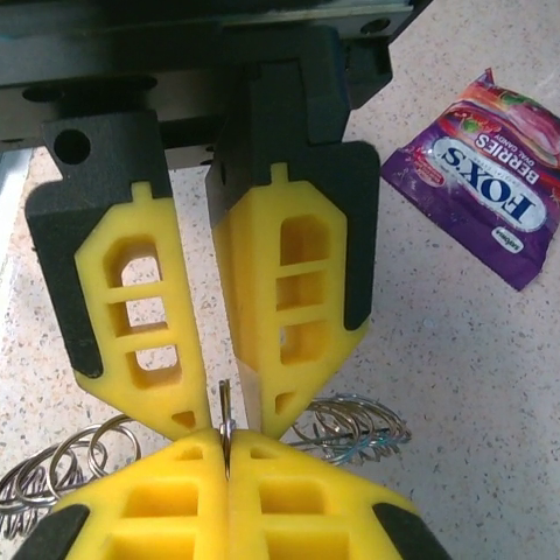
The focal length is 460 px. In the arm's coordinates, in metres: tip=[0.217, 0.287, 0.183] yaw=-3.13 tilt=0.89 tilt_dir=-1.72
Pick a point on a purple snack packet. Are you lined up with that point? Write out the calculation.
Purple snack packet: pixel (495, 193)
Spot straight below the gripper: (169, 475)
Gap right in the image: about 0.230 m
Gap up in the image: about 0.190 m
Image right, in the arm's axes = (cos(yaw), sin(yaw)) = (cos(-3.13), sin(-3.13)) = (-1.000, -0.012)
Image up, in the arm's axes = (-sin(yaw), cos(yaw)) = (0.012, -1.000)
Move = gap right * image right + gap up * image up = 0.230 * (-1.000, -0.012) + 0.190 * (0.012, -1.000) = (-0.228, -0.193) m
New position = tip + move = (0.217, 0.287) + (-0.228, -0.193) = (-0.011, 0.094) m
Distance to move = sqrt((-0.228)^2 + (-0.193)^2) = 0.299 m
Lined up (within 0.02 m)? 0.299 >= 0.02, so no
